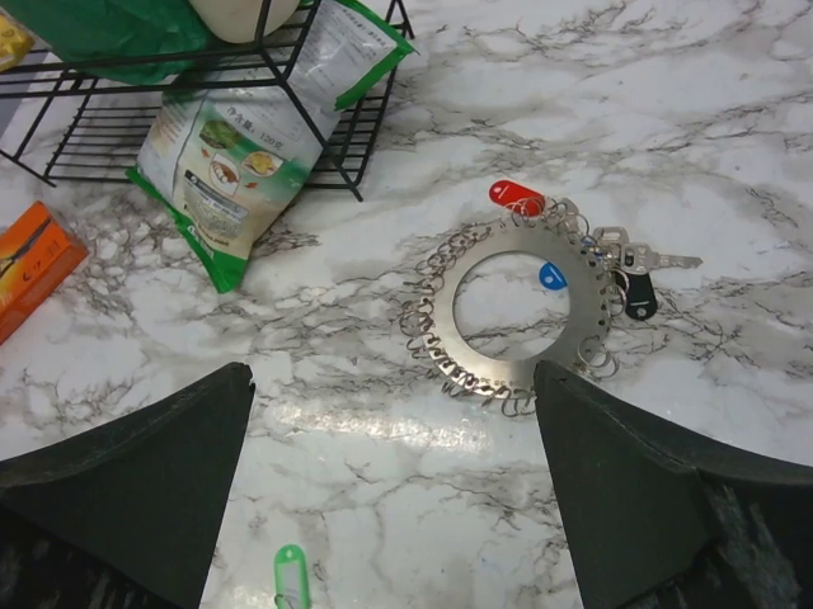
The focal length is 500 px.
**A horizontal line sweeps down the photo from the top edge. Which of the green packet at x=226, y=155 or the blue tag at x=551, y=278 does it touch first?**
the green packet

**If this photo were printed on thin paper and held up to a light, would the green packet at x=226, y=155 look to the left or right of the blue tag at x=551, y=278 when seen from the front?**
left

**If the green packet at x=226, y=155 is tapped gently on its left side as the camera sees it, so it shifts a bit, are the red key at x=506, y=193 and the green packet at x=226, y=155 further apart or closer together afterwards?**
closer together

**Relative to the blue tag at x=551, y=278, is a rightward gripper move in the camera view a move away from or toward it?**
toward

